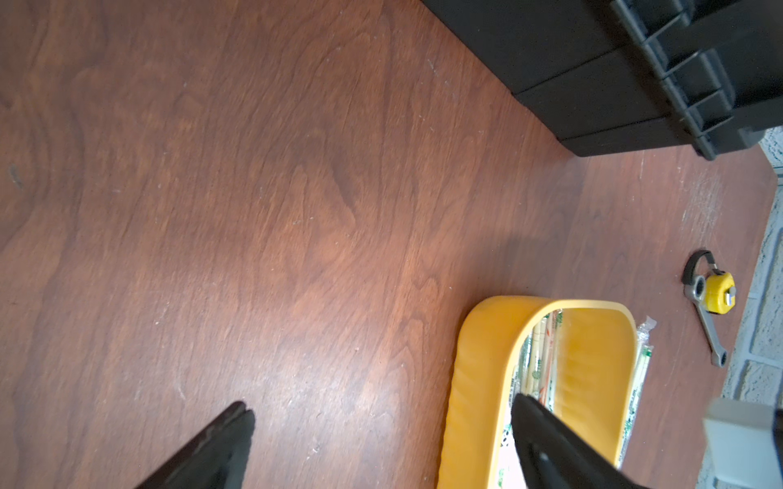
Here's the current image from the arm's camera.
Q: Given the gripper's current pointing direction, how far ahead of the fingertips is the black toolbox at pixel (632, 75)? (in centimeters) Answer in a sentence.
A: Along the gripper's pointing direction, the black toolbox at pixel (632, 75) lies ahead of the fingertips by 13.5 centimeters.
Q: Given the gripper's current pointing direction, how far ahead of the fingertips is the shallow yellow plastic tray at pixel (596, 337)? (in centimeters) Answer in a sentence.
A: Along the gripper's pointing direction, the shallow yellow plastic tray at pixel (596, 337) lies ahead of the fingertips by 13.7 centimeters.
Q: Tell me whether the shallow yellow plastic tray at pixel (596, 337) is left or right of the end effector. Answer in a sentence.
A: In the photo, the shallow yellow plastic tray at pixel (596, 337) is found to the right of the gripper.
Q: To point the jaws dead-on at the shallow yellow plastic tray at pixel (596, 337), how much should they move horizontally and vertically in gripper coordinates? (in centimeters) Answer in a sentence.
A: It's 20.2 centimeters to the right and 10.2 centimeters down in the gripper's frame.
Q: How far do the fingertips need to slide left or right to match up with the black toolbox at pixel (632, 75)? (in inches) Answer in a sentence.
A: Lining my fingers up with the black toolbox at pixel (632, 75) takes a sideways move of 6.0 inches to the right.
